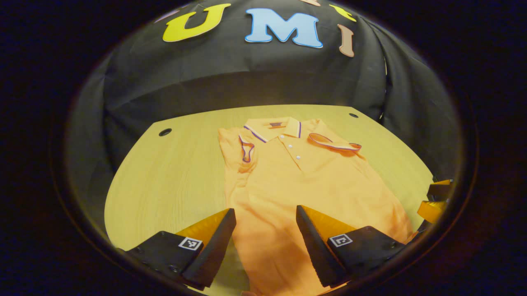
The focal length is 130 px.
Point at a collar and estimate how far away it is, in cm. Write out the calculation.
Position in the image: (266, 128)
Edges: (250, 131), (301, 128)
Size in pixels = √((301 − 250)² + (131 − 128)²) = 51 px
Actual size ≈ 14.8 cm
Distance from the camera = focal length × actual size ÷ size in pixels = 130 × 14.8 ÷ 51 = 37.7 cm
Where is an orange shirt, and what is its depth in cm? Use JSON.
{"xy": [293, 165], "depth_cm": 25.9}
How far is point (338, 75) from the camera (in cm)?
46.7
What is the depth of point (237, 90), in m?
0.534
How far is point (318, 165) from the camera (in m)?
0.254
